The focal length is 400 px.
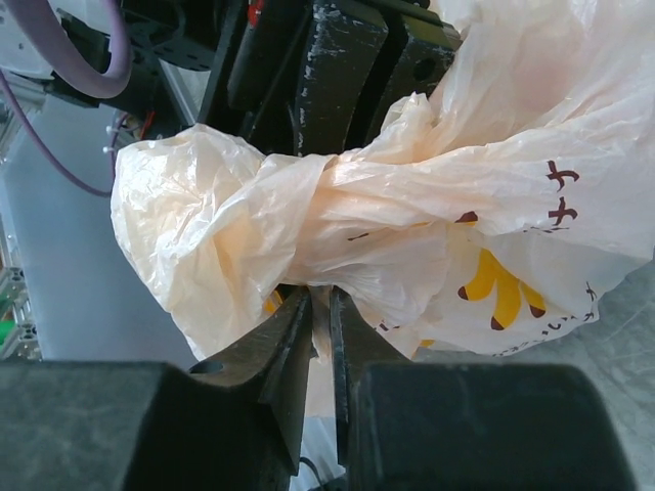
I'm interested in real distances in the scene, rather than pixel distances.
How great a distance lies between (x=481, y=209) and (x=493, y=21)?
68mm

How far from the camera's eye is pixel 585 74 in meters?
0.123

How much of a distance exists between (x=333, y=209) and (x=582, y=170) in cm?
6.8

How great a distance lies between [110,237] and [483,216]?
0.592 metres

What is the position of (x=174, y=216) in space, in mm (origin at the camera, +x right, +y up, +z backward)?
(-48, 8, -120)

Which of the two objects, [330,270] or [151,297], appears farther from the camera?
[151,297]

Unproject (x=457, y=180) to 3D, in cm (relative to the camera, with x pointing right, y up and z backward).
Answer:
(3.2, 1.7, -10.5)

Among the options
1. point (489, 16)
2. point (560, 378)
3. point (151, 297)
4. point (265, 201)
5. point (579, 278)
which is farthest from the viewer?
point (151, 297)

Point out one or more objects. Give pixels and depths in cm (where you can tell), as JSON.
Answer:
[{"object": "plastic bag", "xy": [430, 195], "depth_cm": 10.6}, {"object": "tight rope", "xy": [328, 188]}]

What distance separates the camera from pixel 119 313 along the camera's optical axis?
55.2 cm

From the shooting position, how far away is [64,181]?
2.193ft

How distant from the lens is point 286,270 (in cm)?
11.4

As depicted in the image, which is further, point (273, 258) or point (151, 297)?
point (151, 297)

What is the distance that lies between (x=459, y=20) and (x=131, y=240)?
128 millimetres

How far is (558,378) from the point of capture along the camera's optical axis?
0.034 meters

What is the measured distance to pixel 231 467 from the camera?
0.153ft

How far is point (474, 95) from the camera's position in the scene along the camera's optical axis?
12.2 centimetres

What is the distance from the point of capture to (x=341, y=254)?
0.396 feet
